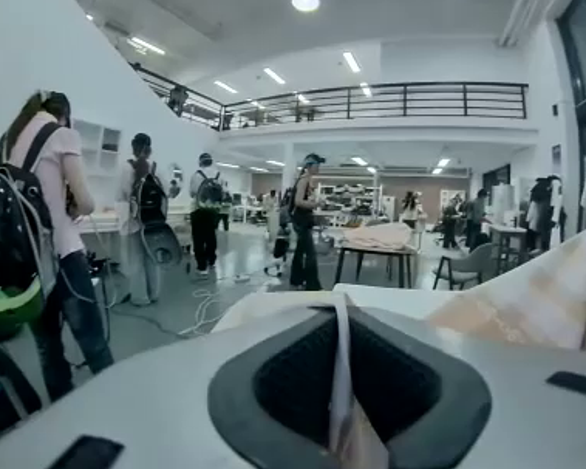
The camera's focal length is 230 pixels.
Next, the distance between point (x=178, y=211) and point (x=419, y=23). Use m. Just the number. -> 6.04
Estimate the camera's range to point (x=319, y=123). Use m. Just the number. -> 4.60
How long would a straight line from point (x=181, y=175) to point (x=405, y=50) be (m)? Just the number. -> 5.37
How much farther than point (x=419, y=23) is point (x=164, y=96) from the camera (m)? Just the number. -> 1.61
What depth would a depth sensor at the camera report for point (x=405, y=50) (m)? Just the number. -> 3.74
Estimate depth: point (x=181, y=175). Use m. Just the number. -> 4.00
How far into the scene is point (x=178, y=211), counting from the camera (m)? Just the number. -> 3.69
